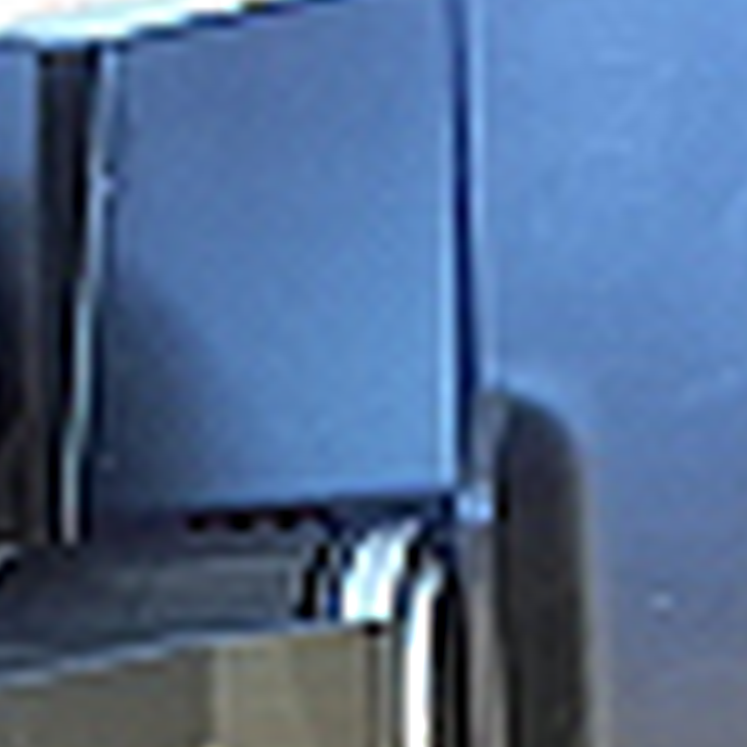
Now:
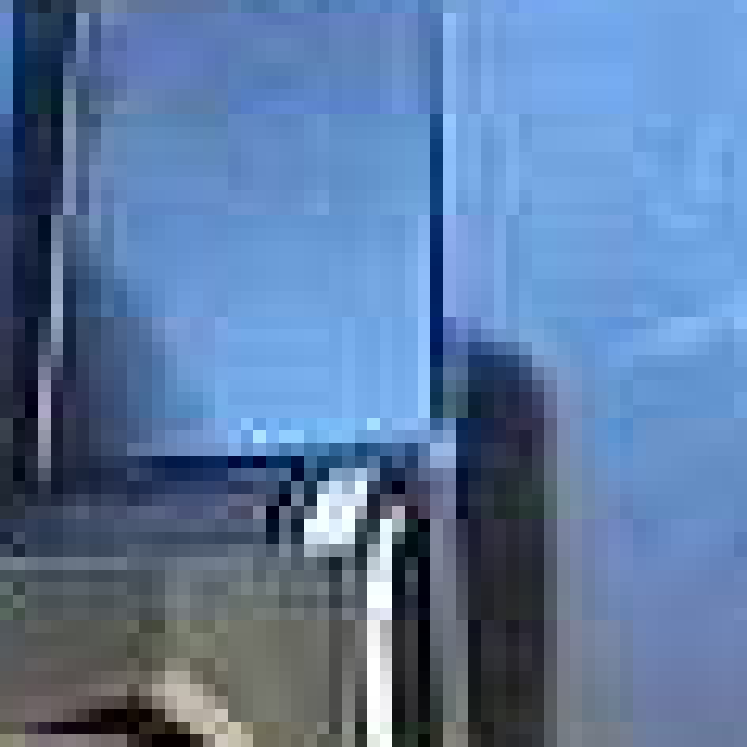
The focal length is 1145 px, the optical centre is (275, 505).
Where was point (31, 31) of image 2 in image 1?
[56, 82]
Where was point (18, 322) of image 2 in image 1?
[47, 373]
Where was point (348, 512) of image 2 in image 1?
[385, 575]
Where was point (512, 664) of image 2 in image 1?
[549, 723]
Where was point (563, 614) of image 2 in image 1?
[599, 672]
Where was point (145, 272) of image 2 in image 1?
[171, 321]
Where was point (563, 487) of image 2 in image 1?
[598, 543]
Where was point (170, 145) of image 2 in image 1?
[196, 195]
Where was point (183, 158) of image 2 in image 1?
[209, 207]
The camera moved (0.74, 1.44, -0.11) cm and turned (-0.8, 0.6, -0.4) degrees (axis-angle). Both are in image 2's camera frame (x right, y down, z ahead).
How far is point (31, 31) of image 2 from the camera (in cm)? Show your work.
In image 1: (56, 82)
Lens distortion: small
Without the rotation = (56, 82) rotated by (0.8, -0.6, 0.4) degrees = (45, 61)
Parallax in y = 61 - 31 = 30 px
Pixels from centre = 61 - 505 = -444 px
Depth = (focal length · move down - pixels from centre · move ahead) / parallax = (1145 · 1.44 - (-444) · (-0.11)) / 30 = (1648.8 - 48.84) / 30 = 1599.96 / 30 = 53.3 cm
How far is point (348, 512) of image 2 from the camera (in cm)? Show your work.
In image 1: (385, 575)
Lens distortion: small
Without the rotation = (385, 575) rotated by (0.8, -0.6, 0.4) degrees = (372, 560)
Parallax in y = 560 - 512 = 48 px
Pixels from centre = 560 - 505 = 55 px
Depth = (focal length · move down - pixels from centre · move ahead) / parallax = (1145 · 1.44 - 55 · (-0.11)) / 48 = (1648.8 - (-6.05)) / 48 = 1654.85 / 48 = 34.5 cm
